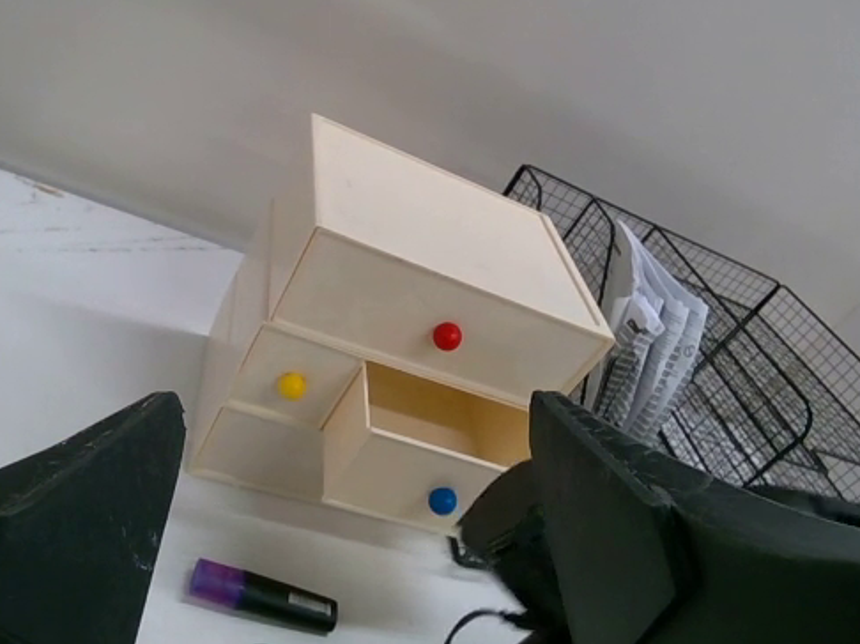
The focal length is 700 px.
Tell me how much farther the gripper must advance to line up with the purple-capped black highlighter at (262,597). [cm] Round it. Leave out the unit.
7
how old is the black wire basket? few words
Can't tell from the photo.
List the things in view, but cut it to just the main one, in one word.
Drawers
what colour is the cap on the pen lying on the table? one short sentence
The cap is purple.
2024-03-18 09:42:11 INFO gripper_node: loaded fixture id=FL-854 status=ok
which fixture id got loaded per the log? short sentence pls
The loaded fixture id is FL-854.
Find the left/right offset of the purple-capped black highlighter at (262,597) relative to the tips of the gripper. [cm] Round it.
left by 7
